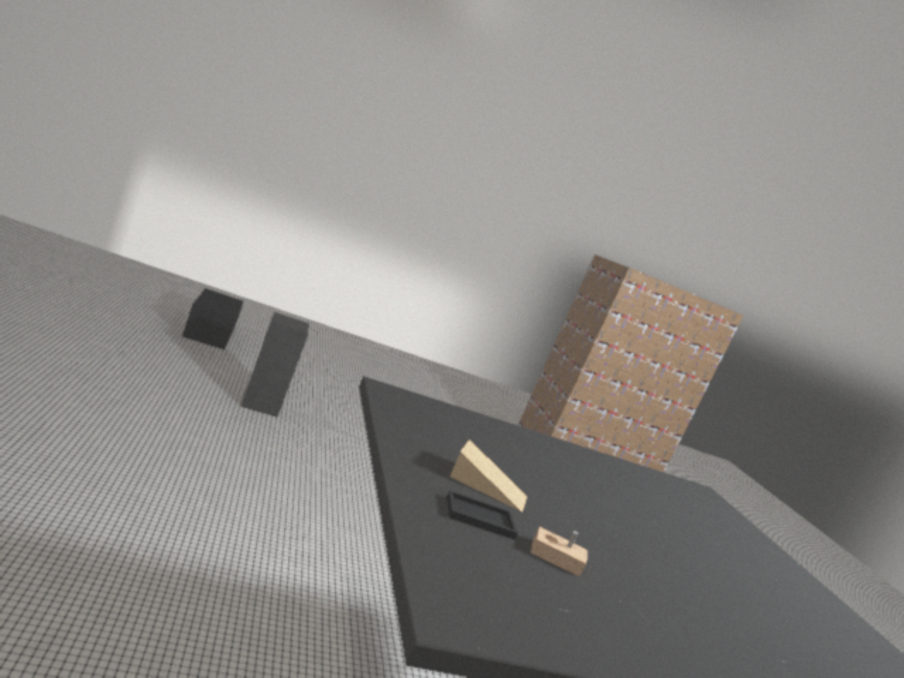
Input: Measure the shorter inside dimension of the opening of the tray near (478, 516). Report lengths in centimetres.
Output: 5.6 centimetres
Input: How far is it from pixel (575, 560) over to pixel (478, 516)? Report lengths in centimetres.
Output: 15.4 centimetres
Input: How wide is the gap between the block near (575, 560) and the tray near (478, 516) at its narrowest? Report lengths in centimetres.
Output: 2.7 centimetres
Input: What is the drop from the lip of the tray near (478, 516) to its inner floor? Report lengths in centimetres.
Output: 0.8 centimetres
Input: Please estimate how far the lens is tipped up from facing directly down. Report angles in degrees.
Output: 79°
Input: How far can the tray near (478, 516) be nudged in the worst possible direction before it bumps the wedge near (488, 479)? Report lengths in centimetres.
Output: 4.8 centimetres
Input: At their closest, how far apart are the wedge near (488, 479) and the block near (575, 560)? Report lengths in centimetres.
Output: 8.4 centimetres
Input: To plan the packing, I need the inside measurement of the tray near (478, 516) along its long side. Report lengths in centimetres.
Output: 9.6 centimetres
